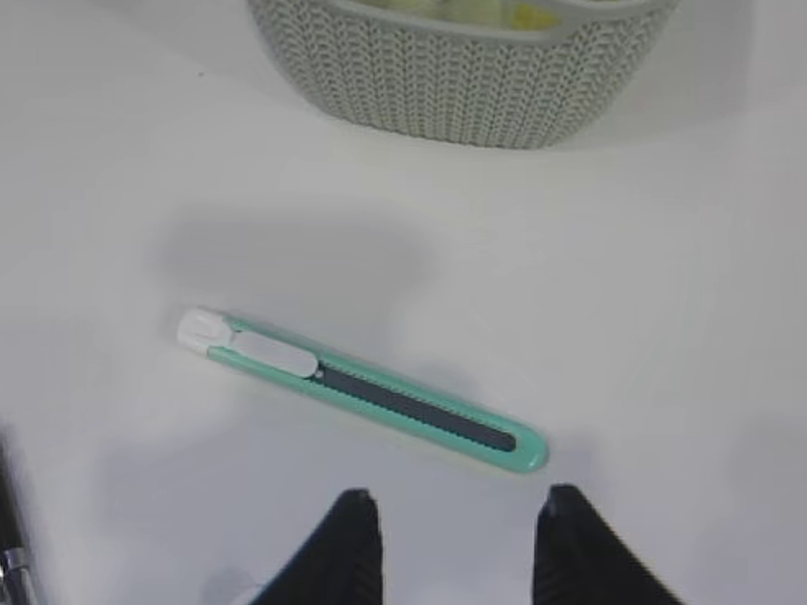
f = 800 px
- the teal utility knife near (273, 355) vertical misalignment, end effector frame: 4.1 cm down.
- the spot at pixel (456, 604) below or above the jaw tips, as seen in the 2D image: Below.
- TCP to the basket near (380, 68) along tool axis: 17.7 cm.
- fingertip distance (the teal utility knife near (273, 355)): 15.9 cm.
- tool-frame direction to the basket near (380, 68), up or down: Up.
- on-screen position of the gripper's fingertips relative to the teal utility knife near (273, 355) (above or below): Below.
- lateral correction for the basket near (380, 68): Left.
